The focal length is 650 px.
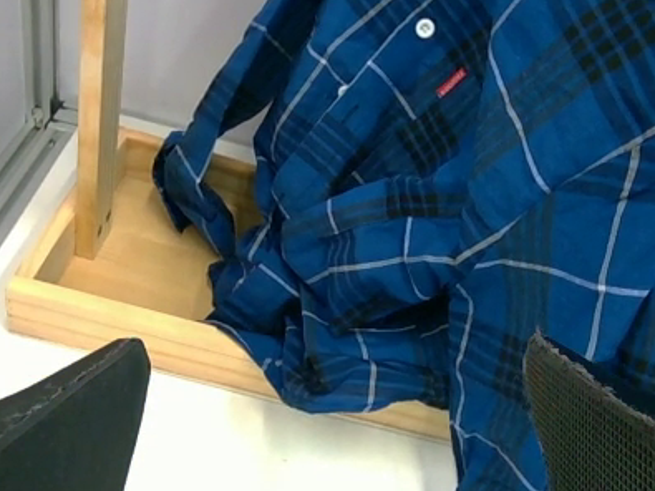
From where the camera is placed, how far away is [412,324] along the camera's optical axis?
466 mm

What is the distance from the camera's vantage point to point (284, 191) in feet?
1.642

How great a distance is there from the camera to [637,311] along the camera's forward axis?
0.312m

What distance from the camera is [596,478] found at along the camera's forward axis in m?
0.106

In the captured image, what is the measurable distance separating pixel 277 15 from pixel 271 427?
1.047 ft

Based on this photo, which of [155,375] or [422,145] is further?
[155,375]

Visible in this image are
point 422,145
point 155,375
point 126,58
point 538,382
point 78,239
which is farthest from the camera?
point 126,58

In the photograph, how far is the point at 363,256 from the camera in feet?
1.441

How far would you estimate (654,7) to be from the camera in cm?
29.7

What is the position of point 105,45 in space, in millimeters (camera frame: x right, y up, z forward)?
(-152, 136, 445)

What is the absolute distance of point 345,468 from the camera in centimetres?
48.6

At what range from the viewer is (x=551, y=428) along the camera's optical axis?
0.424 feet

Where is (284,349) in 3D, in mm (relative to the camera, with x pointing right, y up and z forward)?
(-33, -78, 486)

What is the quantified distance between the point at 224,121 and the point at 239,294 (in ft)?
0.472

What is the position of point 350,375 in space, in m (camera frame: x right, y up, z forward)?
(0.016, -0.089, 0.441)

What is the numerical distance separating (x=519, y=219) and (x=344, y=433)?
246 mm

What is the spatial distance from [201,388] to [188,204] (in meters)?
0.168

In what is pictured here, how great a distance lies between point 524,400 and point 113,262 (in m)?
0.374

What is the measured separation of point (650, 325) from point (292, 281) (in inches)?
10.17

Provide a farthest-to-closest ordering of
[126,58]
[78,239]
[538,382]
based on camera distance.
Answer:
1. [126,58]
2. [78,239]
3. [538,382]

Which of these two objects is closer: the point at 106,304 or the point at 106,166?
the point at 106,304

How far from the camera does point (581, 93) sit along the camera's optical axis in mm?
317

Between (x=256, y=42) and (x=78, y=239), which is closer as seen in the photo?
(x=256, y=42)
